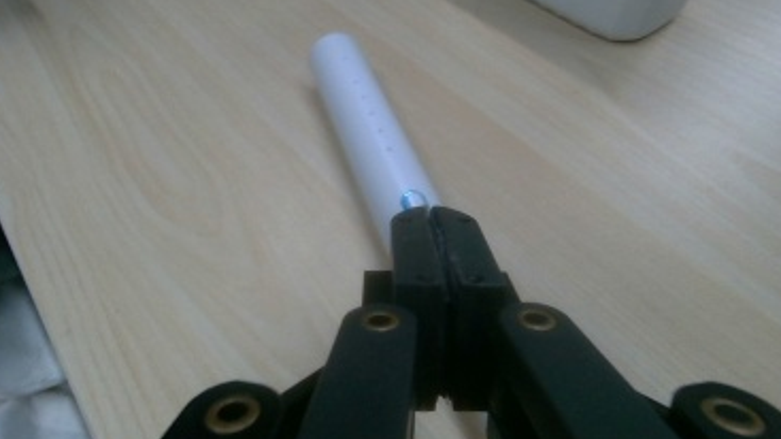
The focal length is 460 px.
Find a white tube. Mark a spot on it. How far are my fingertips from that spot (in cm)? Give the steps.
Where the fingertips would meet: pixel (422, 248), depth ≈ 11.2 cm
White tube: pixel (392, 177), depth ≈ 16.3 cm
Ahead = object depth − fingertip depth = 16.3 − 11.2 = 5.1 cm
Right of the fingertips ≈ -0.6 cm
Down from the fingertips ≈ -2.1 cm
Distance = √(ahead² + right² + down²) = √(5.1² + (-0.6)² + (-2.1)²) = 5.5 cm
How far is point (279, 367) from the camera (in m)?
0.151
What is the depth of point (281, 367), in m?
0.151
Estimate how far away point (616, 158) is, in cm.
20.3
